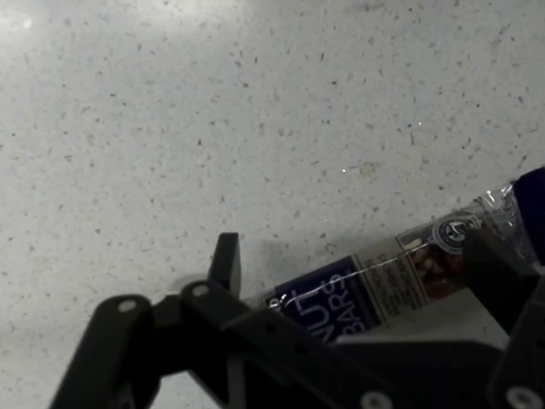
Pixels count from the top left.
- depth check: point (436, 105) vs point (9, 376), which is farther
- Point (9, 376)
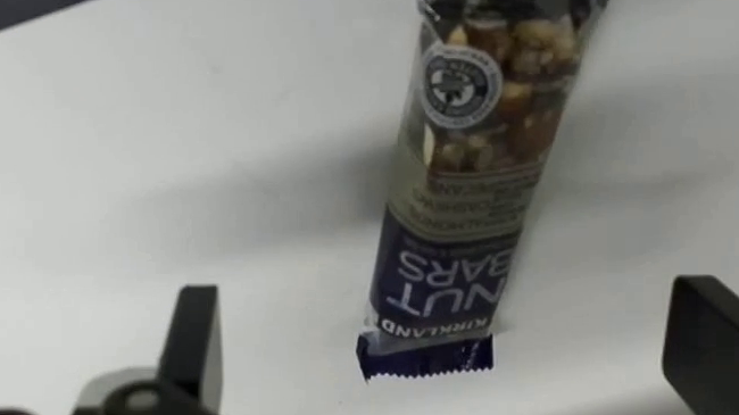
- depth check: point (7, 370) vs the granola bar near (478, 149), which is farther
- Point (7, 370)
